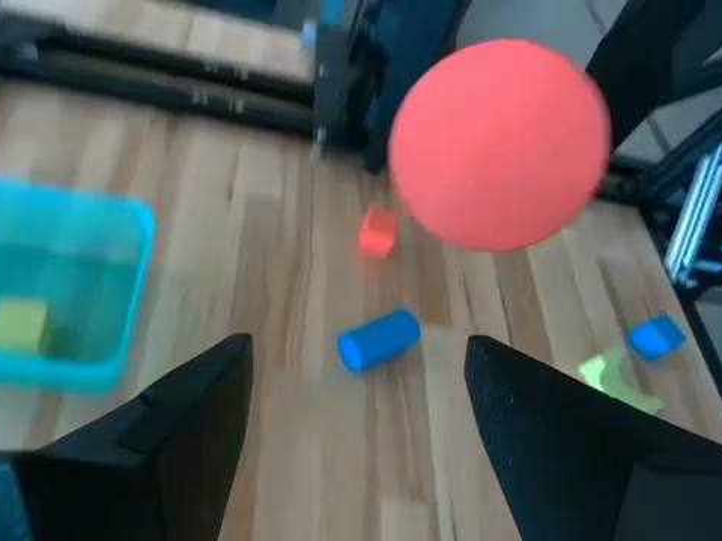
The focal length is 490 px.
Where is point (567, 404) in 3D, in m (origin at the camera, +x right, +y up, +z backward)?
(0.031, -0.020, -0.076)

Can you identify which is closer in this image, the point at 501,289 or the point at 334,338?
the point at 334,338

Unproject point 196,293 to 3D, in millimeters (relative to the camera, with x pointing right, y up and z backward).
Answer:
(-131, -19, -378)

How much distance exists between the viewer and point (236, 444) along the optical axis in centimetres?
9.1

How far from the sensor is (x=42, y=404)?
0.300 metres

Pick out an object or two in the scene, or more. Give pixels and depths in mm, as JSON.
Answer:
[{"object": "teal bin", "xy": [125, 226], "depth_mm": 345}, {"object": "yellow-green block", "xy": [17, 325], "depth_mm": 292}]

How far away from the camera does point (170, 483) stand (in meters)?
0.059

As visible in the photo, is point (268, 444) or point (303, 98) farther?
point (303, 98)

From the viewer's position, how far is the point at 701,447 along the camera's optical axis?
0.215 ft

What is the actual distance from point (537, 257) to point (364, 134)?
221mm

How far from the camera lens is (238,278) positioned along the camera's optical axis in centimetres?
39.7

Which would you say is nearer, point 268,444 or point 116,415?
point 116,415

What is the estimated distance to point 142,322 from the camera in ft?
1.152

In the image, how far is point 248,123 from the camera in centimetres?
49.3

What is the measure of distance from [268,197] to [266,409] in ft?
0.657

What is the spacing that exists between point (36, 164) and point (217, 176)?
0.498ft

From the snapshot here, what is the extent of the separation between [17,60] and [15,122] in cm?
6.6

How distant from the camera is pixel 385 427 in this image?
1.211 feet
